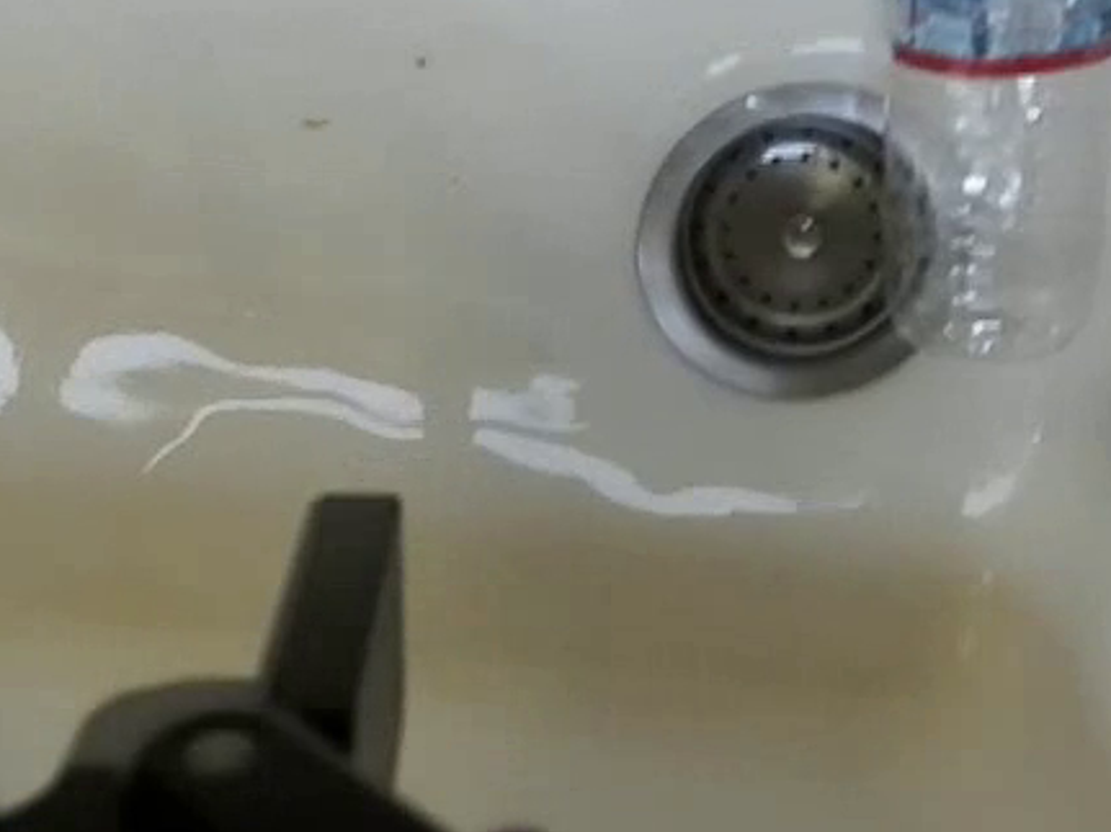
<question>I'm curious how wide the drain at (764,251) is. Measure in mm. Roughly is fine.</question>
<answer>I'd estimate 85 mm.</answer>
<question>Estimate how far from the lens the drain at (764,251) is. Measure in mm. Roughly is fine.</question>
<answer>It's roughly 627 mm from the lens.</answer>
